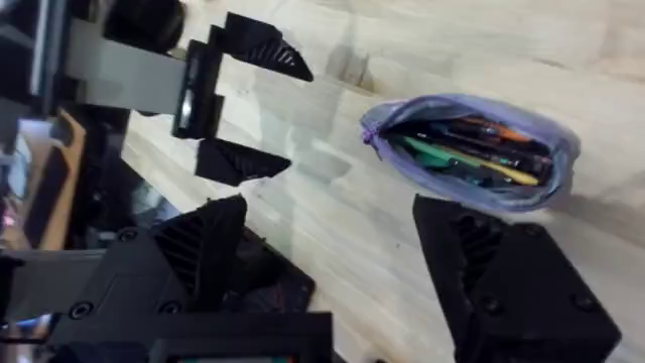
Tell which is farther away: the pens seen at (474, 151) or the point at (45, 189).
the point at (45, 189)
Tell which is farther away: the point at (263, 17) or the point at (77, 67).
the point at (263, 17)
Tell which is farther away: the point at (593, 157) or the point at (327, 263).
the point at (327, 263)
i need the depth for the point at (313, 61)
around 22.0 inches
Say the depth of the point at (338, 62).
around 20.9 inches
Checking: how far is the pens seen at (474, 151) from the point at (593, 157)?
around 4.2 inches
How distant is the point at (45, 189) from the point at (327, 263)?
around 53.5 inches
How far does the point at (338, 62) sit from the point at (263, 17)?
around 7.2 inches
